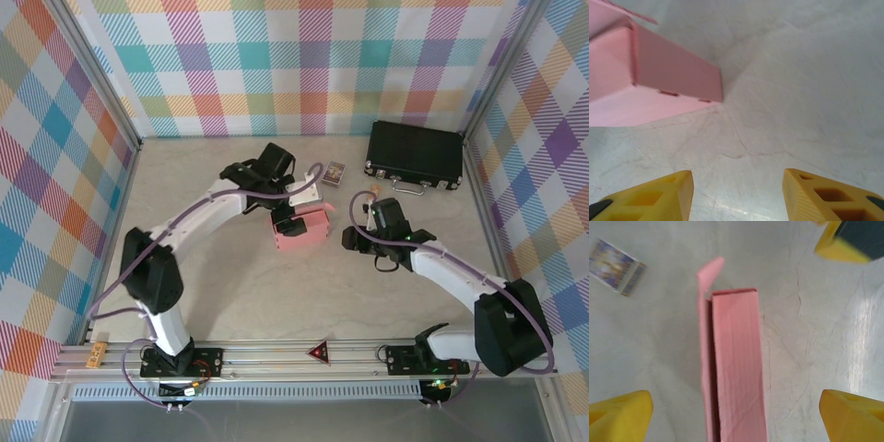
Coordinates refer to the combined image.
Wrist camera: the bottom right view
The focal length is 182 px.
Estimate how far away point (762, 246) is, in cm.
26.2
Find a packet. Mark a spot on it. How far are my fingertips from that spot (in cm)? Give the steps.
Where the fingertips would meet: pixel (735, 400), depth ≈ 9.3 cm
Packet: pixel (617, 267), depth ≈ 27.4 cm
Ahead = object depth - fingertip depth = 27.4 - 9.3 = 18.1 cm
Right of the fingertips ≈ -17.9 cm
Down from the fingertips ≈ -13.5 cm
Total distance = sqrt(ahead^2 + right^2 + down^2) = sqrt(18.1^2 + (-17.9)^2 + (-13.5)^2) = 28.8 cm
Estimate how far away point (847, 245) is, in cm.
12.1
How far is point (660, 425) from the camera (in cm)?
26.3
